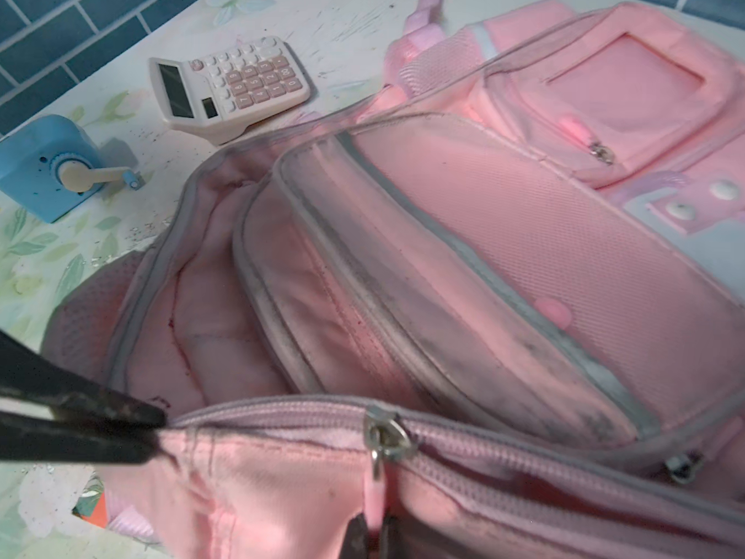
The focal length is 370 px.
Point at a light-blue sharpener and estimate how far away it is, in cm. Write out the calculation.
Location: (46, 164)
Endpoints: (28, 210), (88, 138)
Span in pixels = √((88 - 28)² + (210 - 138)²) = 94 px
Physical span ≈ 8.8 cm
Distance = focal length · physical span / span in pixels = 370 · 8.8 / 94 = 34.6 cm
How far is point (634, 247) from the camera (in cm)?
17.1
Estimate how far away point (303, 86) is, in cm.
38.2
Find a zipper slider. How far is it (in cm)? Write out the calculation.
Location: (571, 124)
Endpoints: (562, 118), (613, 161)
Span in pixels = √((613 - 562)² + (161 - 118)²) = 67 px
Physical span ≈ 4.4 cm
Distance = focal length · physical span / span in pixels = 370 · 4.4 / 67 = 24.3 cm
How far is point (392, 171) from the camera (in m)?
0.21
